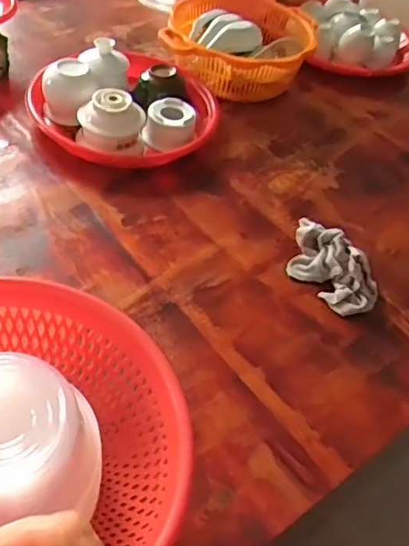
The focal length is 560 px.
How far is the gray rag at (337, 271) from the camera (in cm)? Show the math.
Edges: (294, 237), (377, 301)
True span ≈ 11.1 cm
Span in the image = √((377 - 294)² + (301 - 237)²) = 105 px
Depth = focal length × true span / span in the image = 560 × 11.1 / 105 = 59.2 cm
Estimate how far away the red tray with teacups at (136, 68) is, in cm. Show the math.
Edges: (38, 130), (214, 97)
True span ≈ 23.3 cm
Span in the image = √((214 - 38)² + (130 - 97)²) = 179 px
Depth = focal length × true span / span in the image = 560 × 23.3 / 179 = 72.9 cm
